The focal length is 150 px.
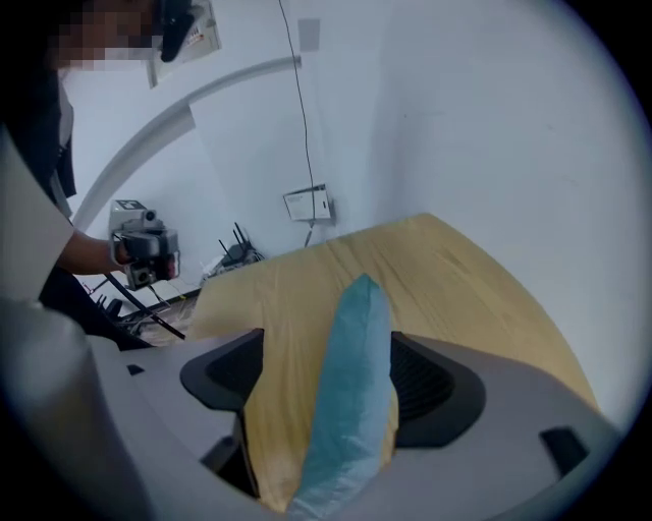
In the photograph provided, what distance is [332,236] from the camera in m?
1.238

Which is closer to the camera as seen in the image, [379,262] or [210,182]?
[379,262]

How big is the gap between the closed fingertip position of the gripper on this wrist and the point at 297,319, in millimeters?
130

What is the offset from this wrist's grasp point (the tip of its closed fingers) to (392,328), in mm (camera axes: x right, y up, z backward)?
(93, -42, -80)

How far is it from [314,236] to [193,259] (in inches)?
45.04

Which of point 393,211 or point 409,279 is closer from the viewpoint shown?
point 409,279

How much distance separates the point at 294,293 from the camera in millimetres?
261

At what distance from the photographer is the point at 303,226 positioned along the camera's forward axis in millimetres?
1150

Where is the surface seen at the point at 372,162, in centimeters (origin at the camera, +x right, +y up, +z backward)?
(17.8, 38.9, -55.3)

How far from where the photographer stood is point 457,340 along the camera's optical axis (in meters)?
0.149

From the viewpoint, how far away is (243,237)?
1116 millimetres

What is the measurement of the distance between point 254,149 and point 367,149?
67.9cm

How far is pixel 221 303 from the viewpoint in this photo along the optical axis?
0.890ft

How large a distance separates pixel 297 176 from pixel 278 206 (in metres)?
0.246

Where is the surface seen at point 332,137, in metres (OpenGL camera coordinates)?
(0.025, 0.735, -0.799)

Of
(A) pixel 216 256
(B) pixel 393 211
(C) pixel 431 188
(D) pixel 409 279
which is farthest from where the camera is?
(A) pixel 216 256

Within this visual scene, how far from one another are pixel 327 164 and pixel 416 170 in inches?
27.74

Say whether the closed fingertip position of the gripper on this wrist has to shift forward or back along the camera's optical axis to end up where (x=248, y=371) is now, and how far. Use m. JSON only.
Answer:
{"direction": "back", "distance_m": 0.045}

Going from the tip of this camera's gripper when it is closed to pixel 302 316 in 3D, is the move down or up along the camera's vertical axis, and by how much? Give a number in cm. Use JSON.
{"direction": "down", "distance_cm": 3.8}

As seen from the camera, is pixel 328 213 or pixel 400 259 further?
pixel 328 213

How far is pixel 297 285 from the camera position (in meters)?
0.273

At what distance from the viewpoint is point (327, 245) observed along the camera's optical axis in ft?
1.123

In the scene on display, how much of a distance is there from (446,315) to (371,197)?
62.5cm

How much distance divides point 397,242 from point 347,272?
0.426 ft

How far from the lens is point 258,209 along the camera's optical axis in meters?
1.005

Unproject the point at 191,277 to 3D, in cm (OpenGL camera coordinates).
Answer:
(-138.2, -19.6, -123.4)

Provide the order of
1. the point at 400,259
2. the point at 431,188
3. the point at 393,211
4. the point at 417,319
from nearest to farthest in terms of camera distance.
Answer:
the point at 417,319, the point at 400,259, the point at 431,188, the point at 393,211
